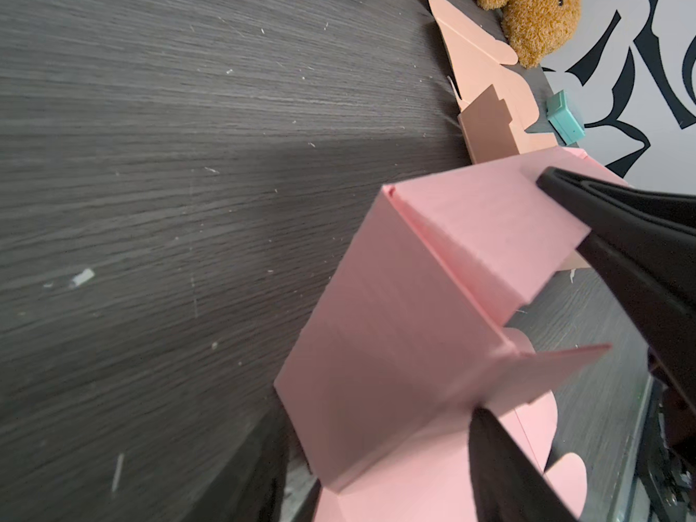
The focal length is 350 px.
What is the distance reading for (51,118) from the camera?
0.13 m

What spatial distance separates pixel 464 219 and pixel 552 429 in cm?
24.8

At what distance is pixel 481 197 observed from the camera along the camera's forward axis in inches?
3.74

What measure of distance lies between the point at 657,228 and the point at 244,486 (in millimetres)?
119

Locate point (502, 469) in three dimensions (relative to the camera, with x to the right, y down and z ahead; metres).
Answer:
(0.032, 0.039, 0.071)

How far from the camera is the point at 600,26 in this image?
56.0cm

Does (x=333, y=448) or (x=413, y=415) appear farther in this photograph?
(x=333, y=448)

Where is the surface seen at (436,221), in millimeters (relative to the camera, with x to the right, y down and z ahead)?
(20, -9, 78)

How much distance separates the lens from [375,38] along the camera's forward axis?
272 mm

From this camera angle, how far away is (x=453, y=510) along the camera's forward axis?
18.4cm

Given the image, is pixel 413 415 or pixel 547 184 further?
pixel 547 184

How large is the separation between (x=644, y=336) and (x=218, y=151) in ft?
0.57

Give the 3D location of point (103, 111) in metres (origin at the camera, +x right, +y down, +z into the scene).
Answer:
(-0.094, -0.055, 0.138)

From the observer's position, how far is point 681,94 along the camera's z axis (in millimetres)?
506

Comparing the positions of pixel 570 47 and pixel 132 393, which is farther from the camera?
pixel 570 47

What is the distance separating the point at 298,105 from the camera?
20.0 centimetres

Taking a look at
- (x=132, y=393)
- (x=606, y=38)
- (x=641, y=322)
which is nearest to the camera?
(x=641, y=322)

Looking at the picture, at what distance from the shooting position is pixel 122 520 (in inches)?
4.46

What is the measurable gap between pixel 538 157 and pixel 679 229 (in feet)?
0.20

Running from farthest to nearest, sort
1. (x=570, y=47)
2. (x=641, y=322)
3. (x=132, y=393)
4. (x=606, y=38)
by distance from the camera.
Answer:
1. (x=570, y=47)
2. (x=606, y=38)
3. (x=132, y=393)
4. (x=641, y=322)

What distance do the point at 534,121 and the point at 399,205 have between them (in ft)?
1.54

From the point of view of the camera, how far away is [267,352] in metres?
0.15

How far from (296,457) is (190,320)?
2.57 inches
